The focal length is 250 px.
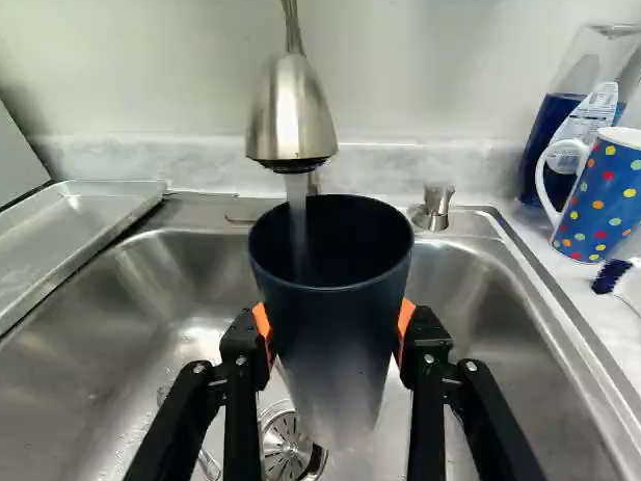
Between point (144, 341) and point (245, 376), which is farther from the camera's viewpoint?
point (144, 341)

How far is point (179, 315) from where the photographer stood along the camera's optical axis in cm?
44.1

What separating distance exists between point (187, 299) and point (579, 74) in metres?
0.65

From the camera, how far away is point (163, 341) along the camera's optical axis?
42.3 cm

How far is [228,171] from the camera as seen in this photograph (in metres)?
0.46

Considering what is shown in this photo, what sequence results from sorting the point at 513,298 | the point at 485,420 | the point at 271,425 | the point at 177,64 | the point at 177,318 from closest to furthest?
the point at 485,420
the point at 513,298
the point at 271,425
the point at 177,64
the point at 177,318

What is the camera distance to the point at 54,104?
17.66 inches

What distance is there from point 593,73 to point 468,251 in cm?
25.9

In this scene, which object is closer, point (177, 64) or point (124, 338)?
point (124, 338)

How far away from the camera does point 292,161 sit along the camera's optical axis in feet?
0.41

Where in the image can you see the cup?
[331, 303]

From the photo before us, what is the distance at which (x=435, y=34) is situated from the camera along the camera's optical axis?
1.084 feet

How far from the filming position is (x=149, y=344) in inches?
15.89

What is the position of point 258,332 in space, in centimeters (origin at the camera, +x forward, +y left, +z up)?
(13.0, 3.3, -4.9)

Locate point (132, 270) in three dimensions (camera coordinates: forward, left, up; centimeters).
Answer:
(36.8, 27.2, -4.5)

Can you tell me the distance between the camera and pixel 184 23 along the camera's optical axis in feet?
1.18

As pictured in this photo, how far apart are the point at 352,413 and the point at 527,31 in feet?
1.59

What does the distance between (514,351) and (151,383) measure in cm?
50.8
